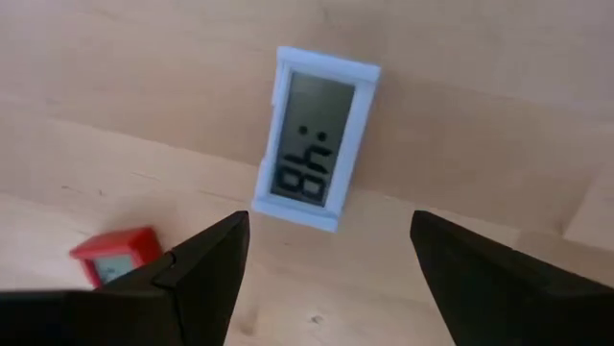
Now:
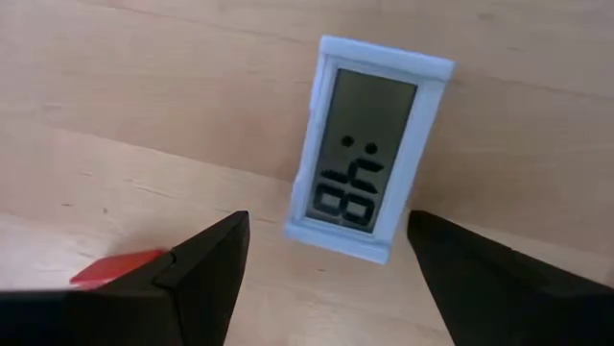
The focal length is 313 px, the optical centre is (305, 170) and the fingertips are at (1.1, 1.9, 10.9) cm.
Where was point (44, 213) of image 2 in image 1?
[46, 196]
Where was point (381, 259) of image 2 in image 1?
[331, 227]
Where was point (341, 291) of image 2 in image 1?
[300, 259]
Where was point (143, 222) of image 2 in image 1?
[134, 203]
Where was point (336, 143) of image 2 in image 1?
[294, 132]
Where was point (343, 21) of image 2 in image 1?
[301, 34]
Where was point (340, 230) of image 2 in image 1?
[299, 204]
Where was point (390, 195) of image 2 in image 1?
[337, 175]
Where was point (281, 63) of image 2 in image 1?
[250, 67]
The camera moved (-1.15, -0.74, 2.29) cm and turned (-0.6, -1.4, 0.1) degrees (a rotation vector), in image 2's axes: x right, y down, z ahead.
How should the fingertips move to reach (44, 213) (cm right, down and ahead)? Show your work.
In image 1: (46, 196)
Lens distortion: small
Corrected for the turn = (46, 196) rotated by (0.6, 1.4, -0.1) degrees = (59, 193)
Disparity in y = 193 − 213 = -20 px
Pixels from centre = 193 − 170 = 23 px
Depth = (focal length × move down − pixels from centre × move ahead) ÷ disparity = (313 × (-0.74) − 23 × 2.29) ÷ (-20) = (-231.62 − 52.67) ÷ (-20) = -284.29 ÷ (-20) = 14.2 cm
Right of the camera ≈ -12.0 cm
Down from the camera ≈ 2.0 cm
Offset = (right, down, depth) − fingertips = (-12.0, 2.0, 14.2) − (1.1, 1.9, 10.9) = (-13.1, 0.1, 3.3) cm
If I closed now, would that point be between the fingertips? no
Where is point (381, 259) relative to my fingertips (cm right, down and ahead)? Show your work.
In image 1: (331, 227)
Lens distortion: small
Corrected for the turn = (331, 227) rotated by (0.6, 1.4, -0.1) degrees = (339, 224)
Disparity in x = 339 − 381 = -42 px
Pixels from centre = 339 − 305 = 34 px
Depth = (focal length × move right − pixels from centre × move ahead) ÷ disparity = (313 × (-1.15) − 34 × 2.29) ÷ (-42) = (-359.95 − 77.86) ÷ (-42) = -437.81 ÷ (-42) = 10.4 cm
Right of the camera = (x − centre x) × depth ÷ focal length = (381 − 305) × 10.4 ÷ 313 = 2.5 cm
Down from the camera = (y − centre y) × depth ÷ focal length = (259 − 170) × 10.4 ÷ 313 = 3.0 cm
Offset = (right, down, depth) − fingertips = (2.5, 3.0, 10.4) − (1.1, 1.9, 10.9) = (1.4, 1.1, -0.5) cm
If I closed now, would that point be between the fingertips? yes
